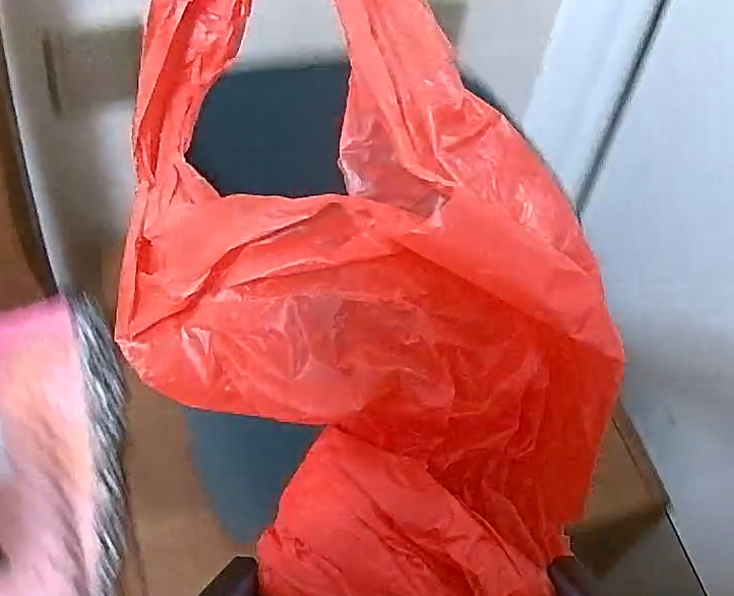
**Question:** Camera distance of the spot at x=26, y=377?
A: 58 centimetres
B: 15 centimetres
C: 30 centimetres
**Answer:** A

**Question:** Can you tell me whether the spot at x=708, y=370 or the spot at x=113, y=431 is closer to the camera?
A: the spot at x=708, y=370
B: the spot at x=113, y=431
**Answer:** B

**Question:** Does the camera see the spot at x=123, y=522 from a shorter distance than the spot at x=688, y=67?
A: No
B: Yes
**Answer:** B

